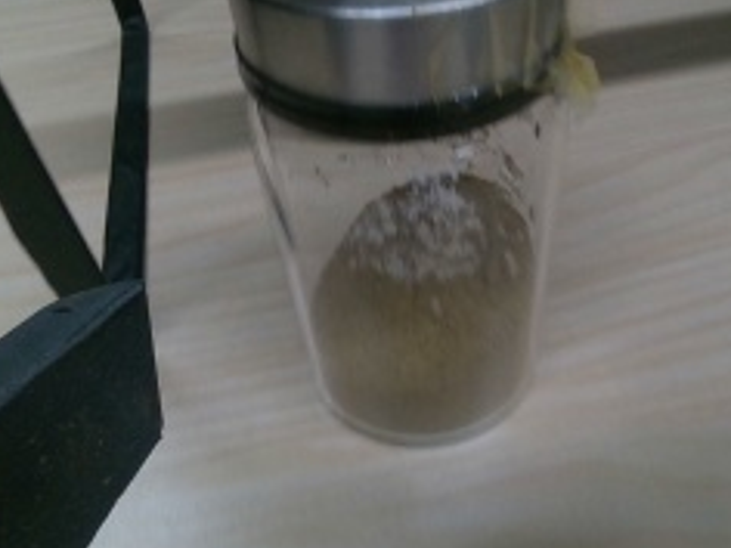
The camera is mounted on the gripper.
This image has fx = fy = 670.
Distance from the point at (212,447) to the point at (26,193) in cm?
6.6
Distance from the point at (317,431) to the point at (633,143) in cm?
14.2
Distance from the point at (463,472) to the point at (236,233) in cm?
9.7
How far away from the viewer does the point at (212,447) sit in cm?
15.1
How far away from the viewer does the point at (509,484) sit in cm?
13.9
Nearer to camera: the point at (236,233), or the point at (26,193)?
point at (26,193)
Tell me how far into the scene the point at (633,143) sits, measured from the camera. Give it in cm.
21.6
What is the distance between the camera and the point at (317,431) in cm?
15.2
